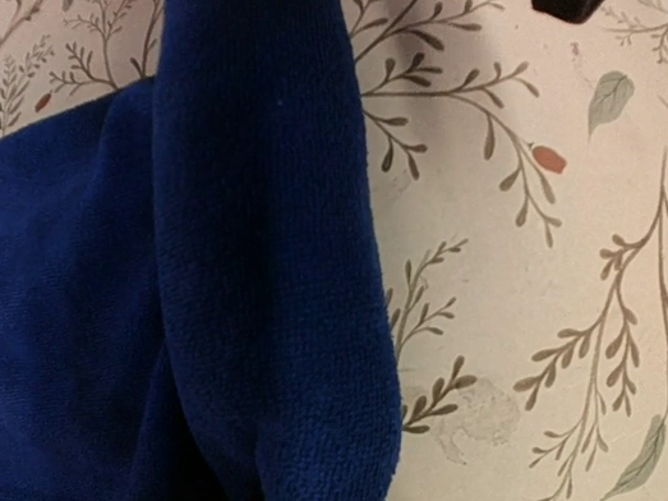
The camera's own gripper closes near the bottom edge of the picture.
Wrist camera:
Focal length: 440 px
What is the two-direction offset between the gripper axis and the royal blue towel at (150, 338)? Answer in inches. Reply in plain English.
The gripper should go 1.7in left and 1.0in up.
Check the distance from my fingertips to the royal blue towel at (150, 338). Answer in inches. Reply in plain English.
It's 2.3in.
